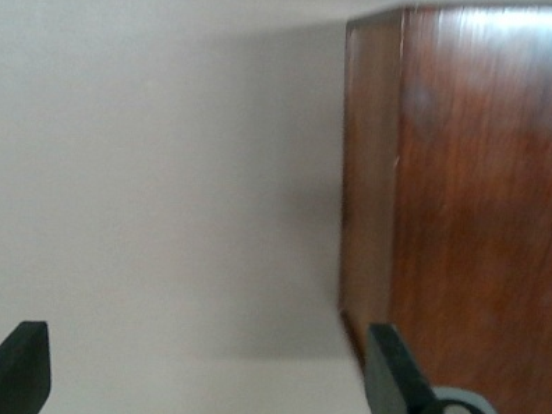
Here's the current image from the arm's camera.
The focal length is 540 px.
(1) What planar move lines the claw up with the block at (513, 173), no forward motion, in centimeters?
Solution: 21.5 right and 2.2 up
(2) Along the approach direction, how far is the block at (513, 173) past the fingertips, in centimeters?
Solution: 24.4
